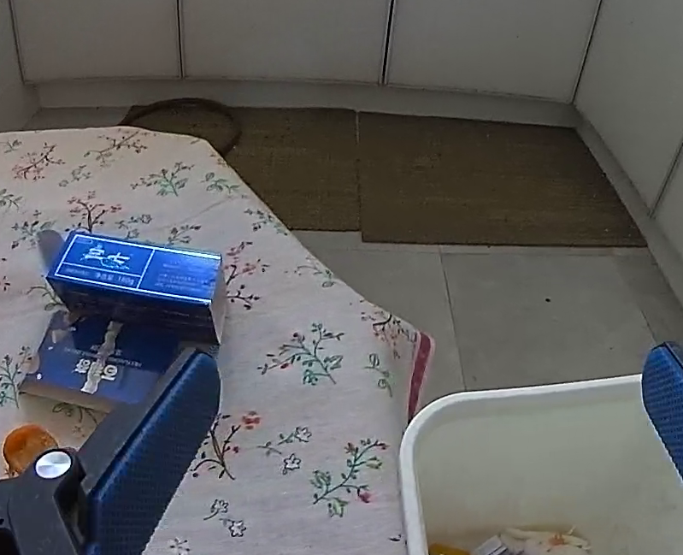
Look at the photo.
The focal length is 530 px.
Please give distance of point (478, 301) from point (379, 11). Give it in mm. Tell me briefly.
distance from point (478, 301) to point (379, 11) is roughly 544 millimeters
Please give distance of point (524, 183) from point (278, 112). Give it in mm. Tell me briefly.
distance from point (524, 183) to point (278, 112) is roughly 499 millimeters
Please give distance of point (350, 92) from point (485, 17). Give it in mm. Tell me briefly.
distance from point (350, 92) to point (485, 17) is roughly 302 millimeters
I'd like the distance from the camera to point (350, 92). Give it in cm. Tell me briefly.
The camera sees point (350, 92) at a depth of 99.7 centimeters.
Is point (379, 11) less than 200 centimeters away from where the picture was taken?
Yes
